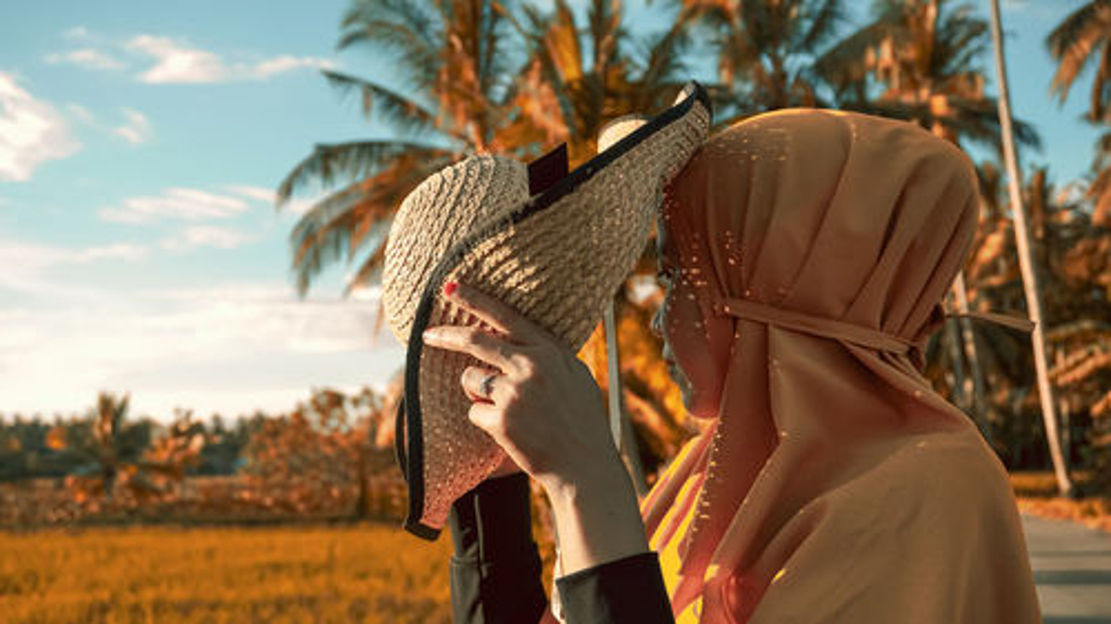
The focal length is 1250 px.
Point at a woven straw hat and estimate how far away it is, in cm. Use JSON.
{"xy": [516, 265], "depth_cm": 83.7}
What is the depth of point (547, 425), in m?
0.807
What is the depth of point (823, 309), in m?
0.952
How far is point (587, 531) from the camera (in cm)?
81.1
